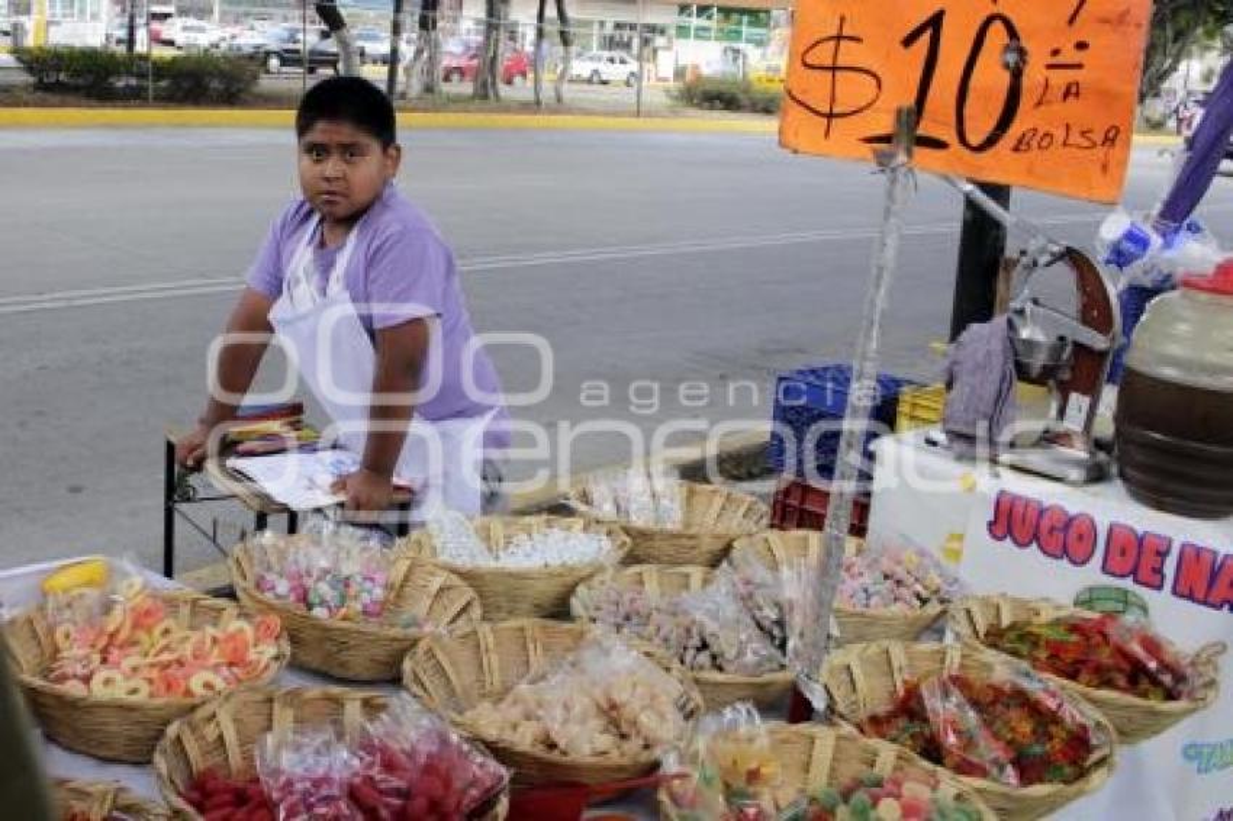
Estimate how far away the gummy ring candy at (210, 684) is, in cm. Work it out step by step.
Edges: (189, 684), (226, 684)
Actual size ≈ 5.6 cm
Apparent size = 226 - 189 = 37 px
Focal length ≈ 1310 px
Depth = focal length × actual size / apparent size = 1310 × 5.6 / 37 = 198.3 cm
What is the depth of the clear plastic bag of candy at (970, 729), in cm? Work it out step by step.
Edges: (925, 680), (1012, 786)
Actual size ≈ 21.9 cm
Apparent size = √((1012 - 925)² + (786 - 680)²) = 137 px
Depth = focal length × actual size / apparent size = 1310 × 21.9 / 137 = 209.4 cm
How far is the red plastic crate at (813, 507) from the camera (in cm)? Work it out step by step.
Edges: (771, 503), (869, 512)
Actual size ≈ 27.2 cm
Apparent size = √((869 - 771)² + (512 - 503)²) = 98 px
Depth = focal length × actual size / apparent size = 1310 × 27.2 / 98 = 363.6 cm
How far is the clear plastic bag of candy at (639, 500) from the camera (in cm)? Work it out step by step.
Edges: (582, 488), (684, 500)
Actual size ≈ 24.3 cm
Apparent size = √((684 - 582)² + (500 - 488)²) = 103 px
Depth = focal length × actual size / apparent size = 1310 × 24.3 / 103 = 309.1 cm
